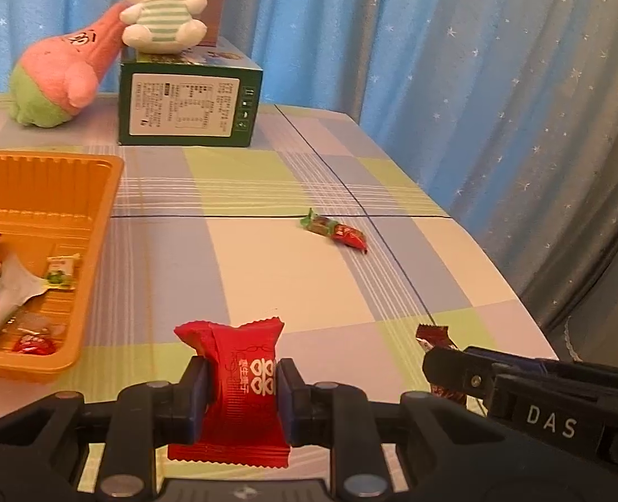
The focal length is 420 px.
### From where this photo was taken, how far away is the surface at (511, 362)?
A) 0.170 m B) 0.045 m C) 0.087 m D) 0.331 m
A

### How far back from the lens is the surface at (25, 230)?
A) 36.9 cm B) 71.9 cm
A

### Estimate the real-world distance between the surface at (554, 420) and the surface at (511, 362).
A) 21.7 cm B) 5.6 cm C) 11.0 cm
B

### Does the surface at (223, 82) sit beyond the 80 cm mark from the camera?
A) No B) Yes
A

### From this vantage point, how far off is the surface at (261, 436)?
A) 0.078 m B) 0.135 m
B

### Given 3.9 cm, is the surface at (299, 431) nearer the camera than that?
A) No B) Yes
A

